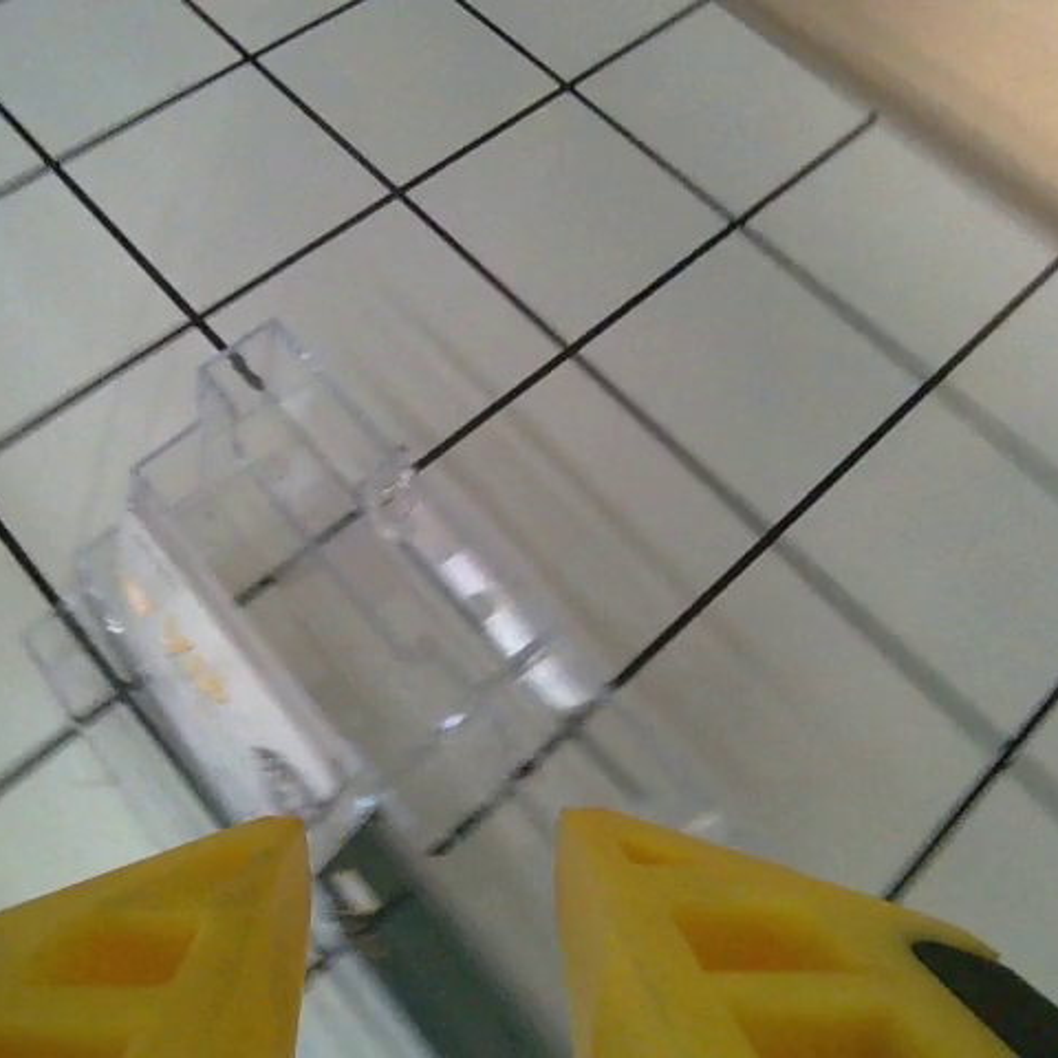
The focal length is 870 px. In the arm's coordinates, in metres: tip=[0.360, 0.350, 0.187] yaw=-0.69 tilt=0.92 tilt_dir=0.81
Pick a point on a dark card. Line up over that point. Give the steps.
Dark card: at (444, 981)
Going straight down, the gripper lands at: (388, 912)
Gap right in the picture ≈ 0.013 m
Gap up in the picture ≈ -0.014 m
Picture right, in the arm's axes = (cos(yaw), sin(yaw)) = (cos(-0.69), sin(-0.69)) = (0.771, -0.637)
Picture up, in the arm's axes = (-sin(yaw), cos(yaw)) = (0.637, 0.771)
Move = gap right * picture right + gap up * picture up = 0.013 * (0.771, -0.637) + (-0.014) * (0.637, 0.771) = (0.001, -0.019) m
Goal = tip + move = (0.360, 0.350) + (0.001, -0.019) = (0.361, 0.331) m
Length of the move = sqrt(0.001^2 + (-0.019)^2) = 0.019 m
Already lined up (within 0.02 m)? 0.019 < 0.02, so yes
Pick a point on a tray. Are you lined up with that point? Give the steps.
Tray: at (336, 607)
Going straight down, the gripper lands at: (388, 912)
Gap right in the picture ≈ -0.014 m
Gap up in the picture ≈ 0.094 m
Picture right, in the arm's axes = (cos(yaw), sin(yaw)) = (cos(-0.69), sin(-0.69)) = (0.771, -0.637)
Picture up, in the arm's axes = (-sin(yaw), cos(yaw)) = (0.637, 0.771)
Move = gap right * picture right + gap up * picture up = -0.014 * (0.771, -0.637) + 0.094 * (0.637, 0.771) = (0.049, 0.081) m
Goal = tip + move = (0.360, 0.350) + (0.049, 0.081) = (0.409, 0.431) m
Length of the move = sqrt(0.049^2 + 0.081^2) = 0.095 m
Lined up (within 0.02 m)? 0.095 >= 0.02, so no
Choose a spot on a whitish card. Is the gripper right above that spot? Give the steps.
Whitish card: at (206, 662)
Going straight down, the gripper lands at: (388, 912)
Gap right in the picture ≈ -0.045 m
Gap up in the picture ≈ 0.058 m
Picture right, in the arm's axes = (cos(yaw), sin(yaw)) = (cos(-0.69), sin(-0.69)) = (0.771, -0.637)
Picture up, in the arm's axes = (-sin(yaw), cos(yaw)) = (0.637, 0.771)
Move = gap right * picture right + gap up * picture up = -0.045 * (0.771, -0.637) + 0.058 * (0.637, 0.771) = (0.002, 0.073) m
Goal = tip + move = (0.360, 0.350) + (0.002, 0.073) = (0.362, 0.423) m
Length of the move = sqrt(0.002^2 + 0.073^2) = 0.073 m
Lined up (within 0.02 m)? 0.073 >= 0.02, so no
